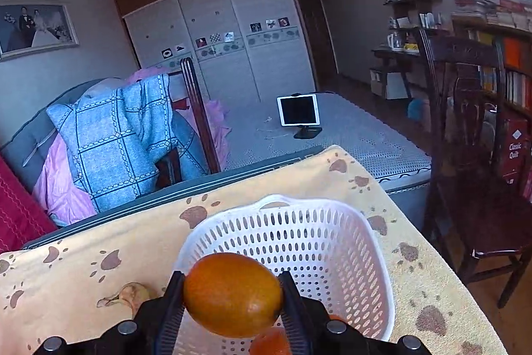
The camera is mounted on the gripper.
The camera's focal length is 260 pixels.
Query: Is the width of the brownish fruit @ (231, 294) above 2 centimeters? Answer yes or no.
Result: Yes.
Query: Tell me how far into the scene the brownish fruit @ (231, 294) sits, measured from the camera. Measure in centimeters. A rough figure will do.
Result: 10 centimeters from the camera.
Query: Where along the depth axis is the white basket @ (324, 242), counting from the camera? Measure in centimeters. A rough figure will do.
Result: It's about 25 centimeters away.
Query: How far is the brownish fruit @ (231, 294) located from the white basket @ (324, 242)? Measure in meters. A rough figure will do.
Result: Roughly 0.17 meters.
